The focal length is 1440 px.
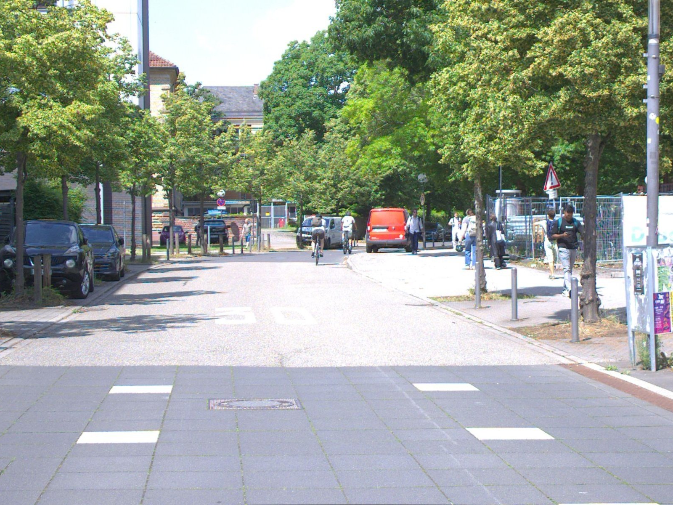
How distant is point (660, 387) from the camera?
1352 cm

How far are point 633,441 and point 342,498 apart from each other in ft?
10.2

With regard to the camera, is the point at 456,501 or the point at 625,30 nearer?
the point at 456,501

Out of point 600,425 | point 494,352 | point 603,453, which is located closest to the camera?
point 603,453

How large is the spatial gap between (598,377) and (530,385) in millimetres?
1094

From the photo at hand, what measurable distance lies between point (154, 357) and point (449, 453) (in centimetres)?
689

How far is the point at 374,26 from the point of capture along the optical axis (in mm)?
46076

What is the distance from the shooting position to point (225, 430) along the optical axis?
35.3ft

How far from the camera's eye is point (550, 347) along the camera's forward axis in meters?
17.7

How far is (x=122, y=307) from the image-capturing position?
26.3 metres

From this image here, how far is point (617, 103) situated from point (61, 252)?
12.9m

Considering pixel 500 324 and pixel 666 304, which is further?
pixel 500 324

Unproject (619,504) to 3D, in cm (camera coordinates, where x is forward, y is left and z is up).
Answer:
(807, -159, -140)

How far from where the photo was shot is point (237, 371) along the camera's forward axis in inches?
591

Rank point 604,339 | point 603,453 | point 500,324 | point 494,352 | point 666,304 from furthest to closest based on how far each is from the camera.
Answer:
point 500,324, point 604,339, point 494,352, point 666,304, point 603,453

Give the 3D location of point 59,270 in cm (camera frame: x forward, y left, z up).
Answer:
(2807, 540, -35)

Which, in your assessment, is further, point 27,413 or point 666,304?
point 666,304

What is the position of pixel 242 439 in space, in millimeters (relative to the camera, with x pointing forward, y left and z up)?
(10335, 669, -1331)

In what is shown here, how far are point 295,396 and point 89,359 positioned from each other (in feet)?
12.6

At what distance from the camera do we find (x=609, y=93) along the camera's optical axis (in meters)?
17.4

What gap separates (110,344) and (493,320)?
7030 mm

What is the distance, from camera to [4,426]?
10.9m

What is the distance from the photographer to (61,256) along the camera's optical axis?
2723 centimetres
